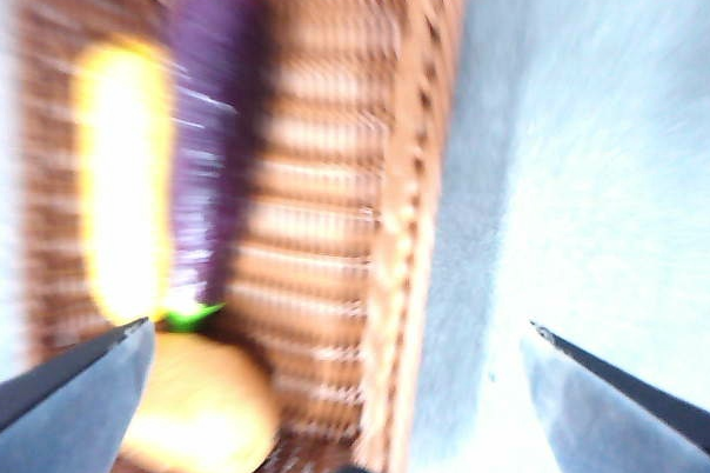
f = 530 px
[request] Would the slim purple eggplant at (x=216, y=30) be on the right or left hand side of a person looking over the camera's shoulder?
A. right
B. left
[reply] B
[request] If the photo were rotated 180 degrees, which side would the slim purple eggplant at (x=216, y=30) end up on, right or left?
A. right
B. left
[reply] A
